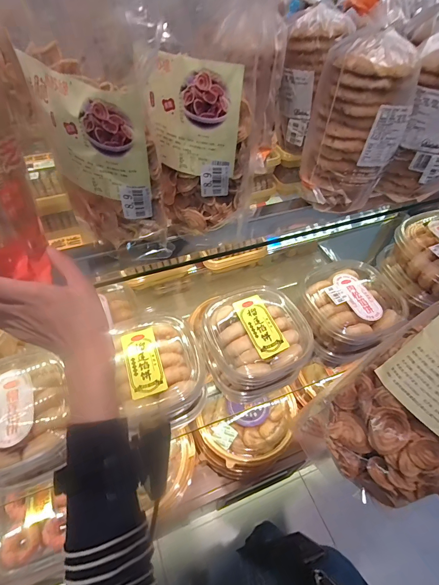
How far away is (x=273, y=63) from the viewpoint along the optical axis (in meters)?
0.419

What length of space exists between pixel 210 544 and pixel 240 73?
4.659ft

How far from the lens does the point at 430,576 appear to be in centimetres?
96.1

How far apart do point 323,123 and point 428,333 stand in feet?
0.944

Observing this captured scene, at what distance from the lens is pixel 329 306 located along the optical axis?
1.817 feet

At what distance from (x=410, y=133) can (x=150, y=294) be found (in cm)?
94.5

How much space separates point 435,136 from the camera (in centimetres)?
41.3

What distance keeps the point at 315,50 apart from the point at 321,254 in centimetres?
105.9

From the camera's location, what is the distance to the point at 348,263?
626 mm

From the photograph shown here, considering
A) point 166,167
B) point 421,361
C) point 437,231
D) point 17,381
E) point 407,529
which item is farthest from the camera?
point 407,529

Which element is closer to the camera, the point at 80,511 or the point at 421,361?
the point at 421,361

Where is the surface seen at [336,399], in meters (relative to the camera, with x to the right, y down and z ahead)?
(0.105, 0.097, 0.284)

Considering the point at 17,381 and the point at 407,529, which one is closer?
the point at 17,381

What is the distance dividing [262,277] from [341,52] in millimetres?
973

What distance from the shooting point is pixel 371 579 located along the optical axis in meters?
1.044

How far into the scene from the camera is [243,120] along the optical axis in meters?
0.303

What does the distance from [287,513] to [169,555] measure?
46.1cm

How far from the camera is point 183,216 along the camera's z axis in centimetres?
38.3

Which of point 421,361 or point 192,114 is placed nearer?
point 421,361

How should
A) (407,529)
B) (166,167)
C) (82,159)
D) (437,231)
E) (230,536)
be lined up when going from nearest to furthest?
(82,159)
(166,167)
(437,231)
(407,529)
(230,536)

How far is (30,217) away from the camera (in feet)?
1.106

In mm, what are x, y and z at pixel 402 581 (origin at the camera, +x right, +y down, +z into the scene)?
(580, 918, 1001)

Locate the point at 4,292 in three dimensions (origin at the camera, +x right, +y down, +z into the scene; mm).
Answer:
(-176, 0, 257)
